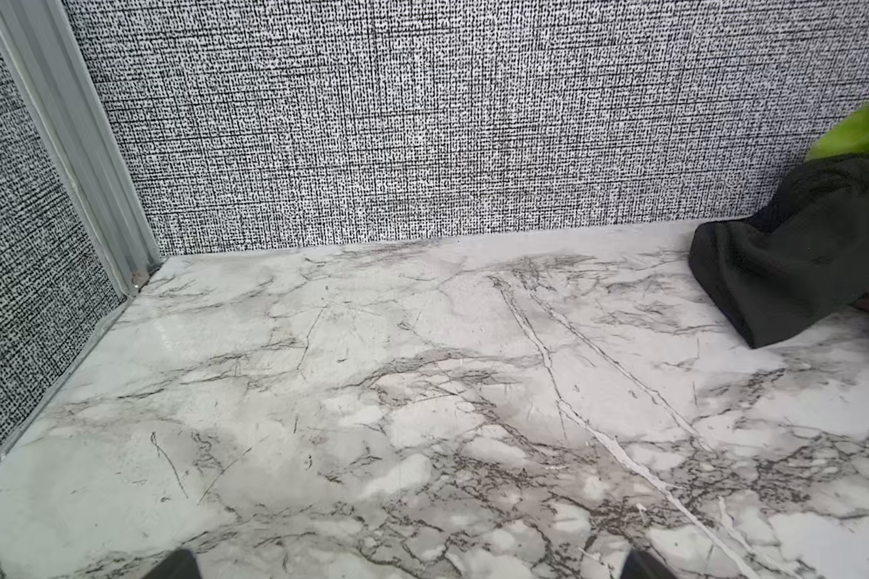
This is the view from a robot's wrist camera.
Lining my fingers up with the black garment at pixel [851, 222] takes a sideways move of 306 mm to the right.
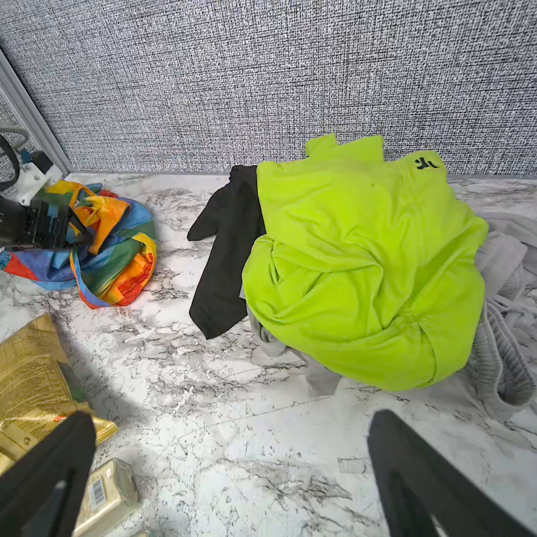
Lining my fingers up with the black garment at pixel [232, 217] takes a sideways move of 3 mm to the right.
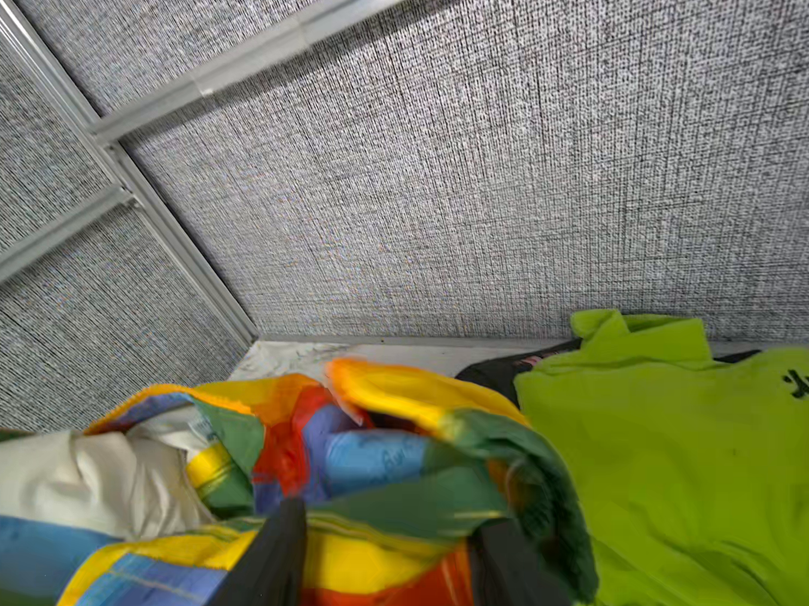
Lining my fingers up with the cloth at pixel [756, 518] takes a sideways move of 265 mm to the right.
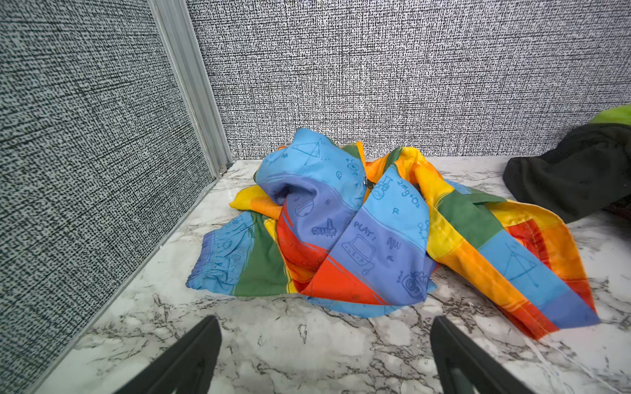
Lining my fingers up with the black garment at pixel [577, 178] takes a sideways move of 324 mm to the right.
